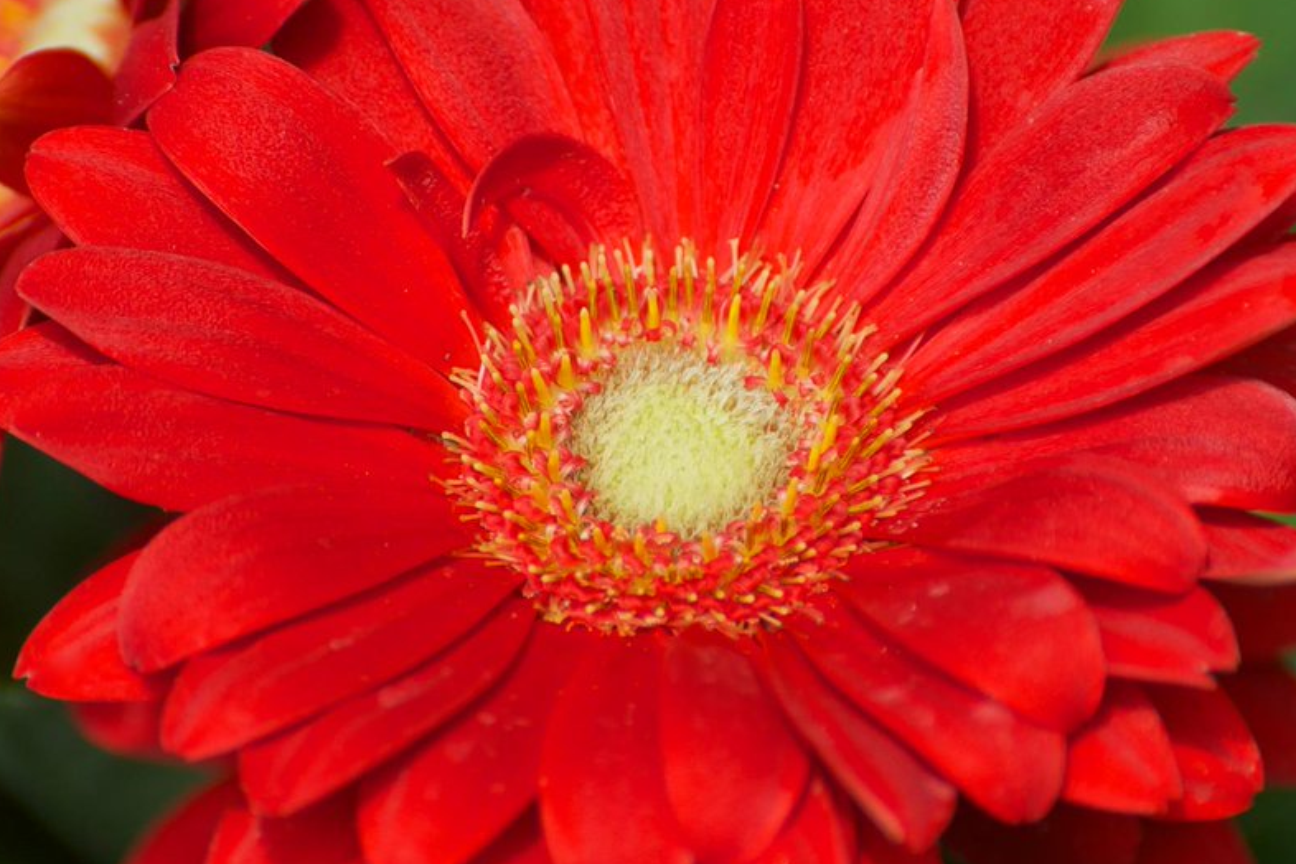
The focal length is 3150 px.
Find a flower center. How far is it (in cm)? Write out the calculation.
Location: (676, 444)
Endpoints: (450, 449), (910, 441)
Size in the image = √((910 - 450)² + (449 - 441)²) = 460 px
True size ≈ 3.1 cm
Depth = focal length · true size / size in the image = 3150 · 3.1 / 460 = 21.2 cm
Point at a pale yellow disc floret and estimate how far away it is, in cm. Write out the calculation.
Location: (681, 441)
Endpoints: (569, 432), (793, 450)
Size in the image = √((793 - 569)² + (450 - 432)²) = 225 px
True size ≈ 1.6 cm
Depth = focal length · true size / size in the image = 3150 · 1.6 / 225 = 22.4 cm
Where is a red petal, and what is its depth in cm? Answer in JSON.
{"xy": [177, 432], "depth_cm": 17.8}
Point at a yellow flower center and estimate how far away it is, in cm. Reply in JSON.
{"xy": [12, 27], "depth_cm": 23.6}
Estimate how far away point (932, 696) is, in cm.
17.2
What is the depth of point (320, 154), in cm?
18.7
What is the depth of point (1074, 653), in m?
0.17
